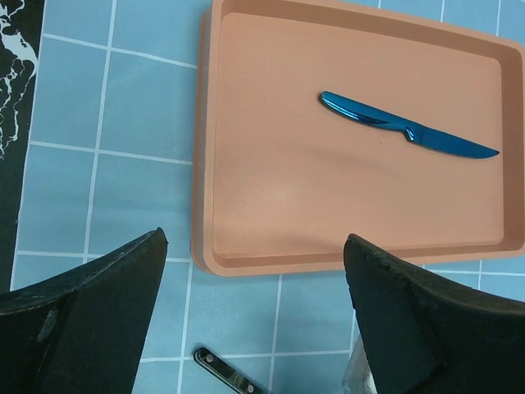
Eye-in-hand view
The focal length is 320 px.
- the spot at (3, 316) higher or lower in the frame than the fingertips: lower
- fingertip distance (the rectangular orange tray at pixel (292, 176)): 0.140 meters
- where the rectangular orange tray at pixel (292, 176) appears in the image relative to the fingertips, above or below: above
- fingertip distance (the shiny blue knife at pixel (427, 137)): 0.252 meters
